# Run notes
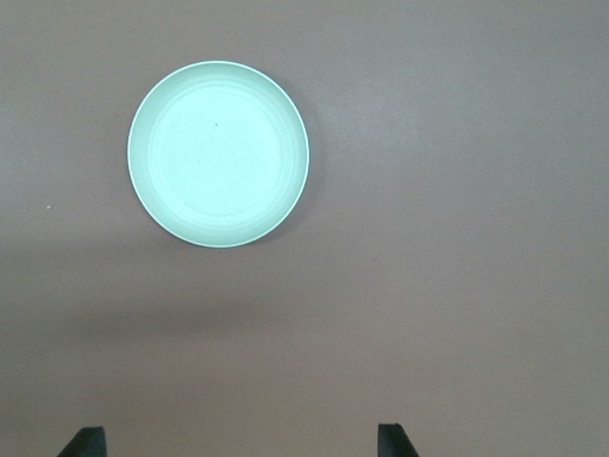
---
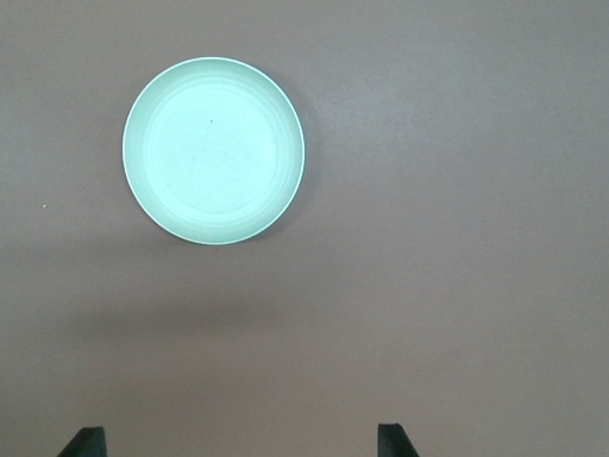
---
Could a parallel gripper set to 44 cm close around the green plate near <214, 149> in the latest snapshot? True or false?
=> true
